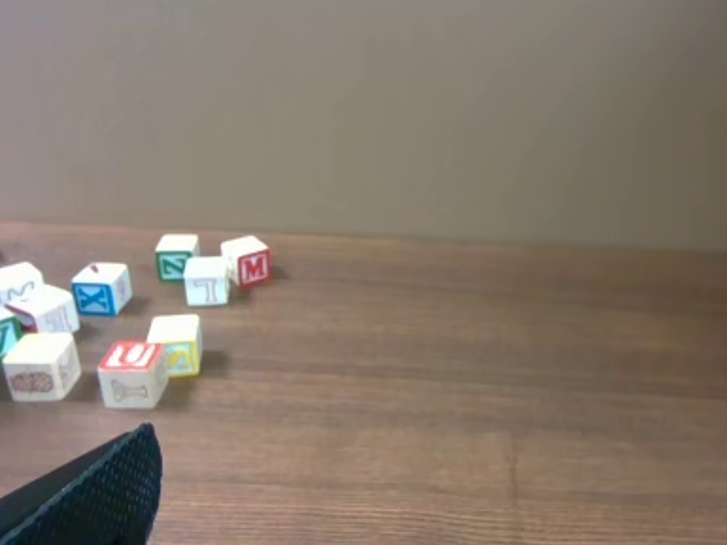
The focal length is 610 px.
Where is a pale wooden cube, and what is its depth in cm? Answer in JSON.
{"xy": [42, 370], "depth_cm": 36.9}
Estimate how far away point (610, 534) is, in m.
0.319
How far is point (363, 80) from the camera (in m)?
0.578
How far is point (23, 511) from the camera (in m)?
0.067
